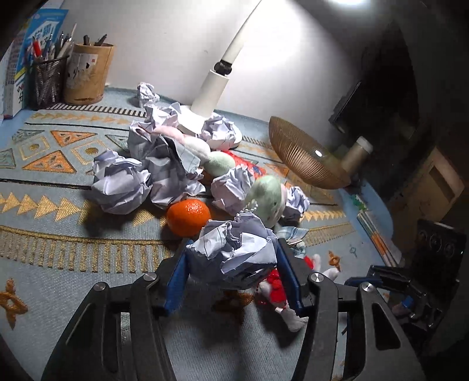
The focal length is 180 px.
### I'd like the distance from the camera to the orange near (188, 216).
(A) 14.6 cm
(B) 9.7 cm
(A) 14.6 cm

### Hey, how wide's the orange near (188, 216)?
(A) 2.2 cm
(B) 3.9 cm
(B) 3.9 cm

